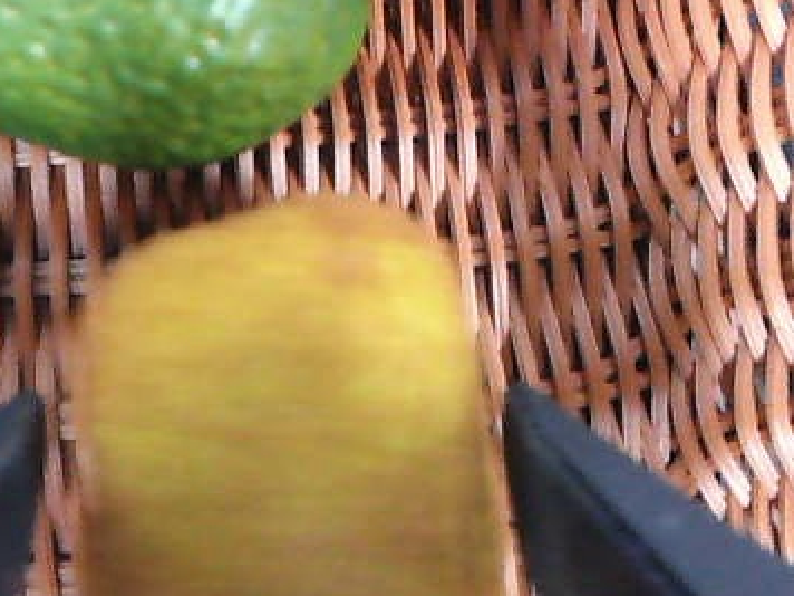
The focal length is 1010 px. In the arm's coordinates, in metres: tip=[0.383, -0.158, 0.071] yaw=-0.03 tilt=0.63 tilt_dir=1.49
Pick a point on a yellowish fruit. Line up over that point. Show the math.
Yellowish fruit: pixel (284, 452)
Spot straight below the gripper: (285, 417)
Gap right in the picture ≈ -0.001 m
Gap up in the picture ≈ -0.004 m
Picture right, in the arm's axes = (cos(yaw), sin(yaw)) = (cos(-0.03), sin(-0.03)) = (1.000, -0.030)
Picture up, in the arm's axes = (-sin(yaw), cos(yaw)) = (0.030, 1.000)
Move = gap right · picture right + gap up · picture up = -0.001 · (1.000, -0.030) + (-0.004) · (0.030, 1.000) = (-0.001, -0.004) m
Target = tip + move = (0.383, -0.158) + (-0.001, -0.004) = (0.382, -0.162) m
Length of the move = √((-0.001)² + (-0.004)²) = 0.004 m
Lined up already (within 0.02 m)? 0.004 < 0.02, so yes
